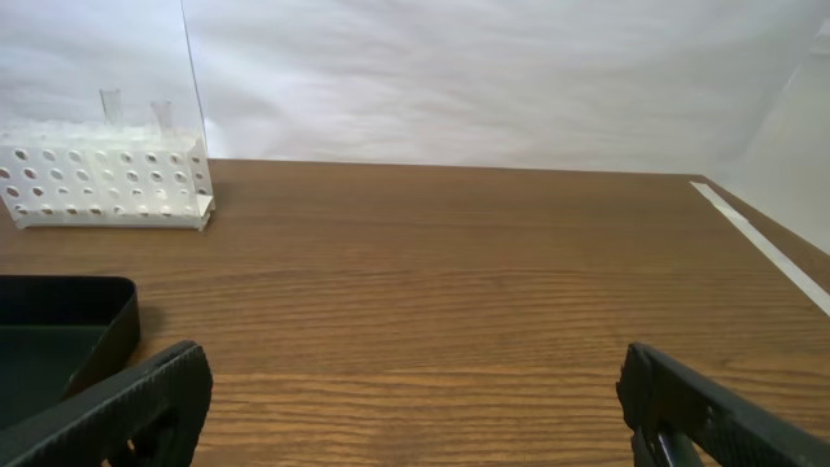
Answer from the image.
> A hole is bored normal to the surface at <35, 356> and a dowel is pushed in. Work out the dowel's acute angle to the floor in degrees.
~89°
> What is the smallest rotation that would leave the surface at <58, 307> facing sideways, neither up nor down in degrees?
~7°
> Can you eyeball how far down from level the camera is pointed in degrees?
~32°
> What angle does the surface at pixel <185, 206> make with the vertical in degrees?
~1°
